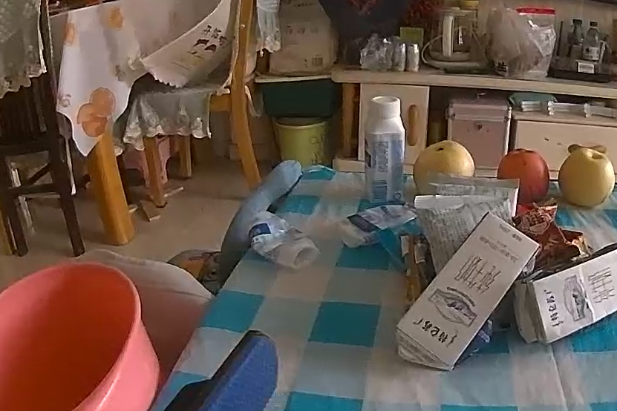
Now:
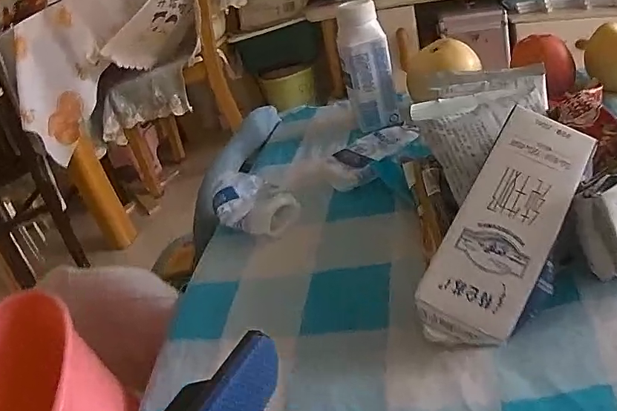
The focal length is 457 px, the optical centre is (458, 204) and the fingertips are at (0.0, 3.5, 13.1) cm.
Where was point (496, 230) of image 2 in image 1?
[458, 293]
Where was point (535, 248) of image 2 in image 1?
[482, 309]
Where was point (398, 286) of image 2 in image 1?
[384, 321]
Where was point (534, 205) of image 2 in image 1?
[486, 281]
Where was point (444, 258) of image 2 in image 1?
[419, 305]
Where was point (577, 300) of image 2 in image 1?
[506, 352]
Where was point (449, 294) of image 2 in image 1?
[419, 328]
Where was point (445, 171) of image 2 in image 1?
[431, 248]
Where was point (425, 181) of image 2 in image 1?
[415, 252]
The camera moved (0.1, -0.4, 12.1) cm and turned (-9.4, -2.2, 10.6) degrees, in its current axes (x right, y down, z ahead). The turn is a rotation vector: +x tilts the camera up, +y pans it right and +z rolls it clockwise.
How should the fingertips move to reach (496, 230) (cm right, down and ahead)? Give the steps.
Match in image 1: (458, 293)
Lens distortion: too large to triangulate
Depth by eye ≈ 23.9 cm
Right of the camera = (x - centre x) · depth / focal length = (496 - 458) · 23.9 / 457 = 2.0 cm
Down from the camera = (y - centre y) · depth / focal length = (230 - 204) · 23.9 / 457 = 1.4 cm
Offset = (right, down, depth) - fingertips = (2.0, 1.4, 23.9) - (0.0, 3.5, 13.1) = (2.0, -2.1, 10.8) cm
Between the fingers? no
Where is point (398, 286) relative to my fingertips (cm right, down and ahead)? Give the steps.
Match in image 1: (384, 321)
Lens distortion: too large to triangulate
Depth by eye ≈ 28.0 cm
Right of the camera = (x - centre x) · depth / focal length = (398 - 458) · 28.0 / 457 = -3.7 cm
Down from the camera = (y - centre y) · depth / focal length = (286 - 204) · 28.0 / 457 = 5.0 cm
Offset = (right, down, depth) - fingertips = (-3.7, 5.0, 28.0) - (0.0, 3.5, 13.1) = (-3.7, 1.5, 14.9) cm
Between the fingers? no
